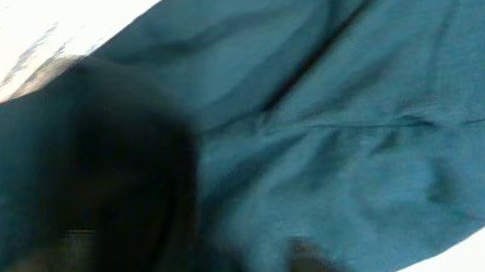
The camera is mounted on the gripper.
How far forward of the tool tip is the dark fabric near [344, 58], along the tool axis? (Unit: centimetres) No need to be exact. 11 cm
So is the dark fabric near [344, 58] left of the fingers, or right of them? right
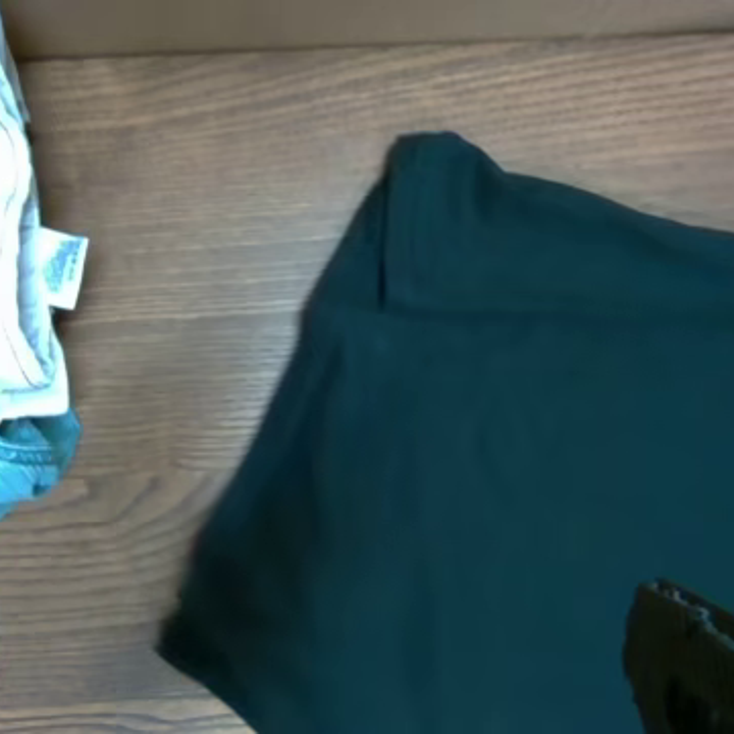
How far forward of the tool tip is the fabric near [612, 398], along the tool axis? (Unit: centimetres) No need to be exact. 27 cm
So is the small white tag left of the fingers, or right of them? left
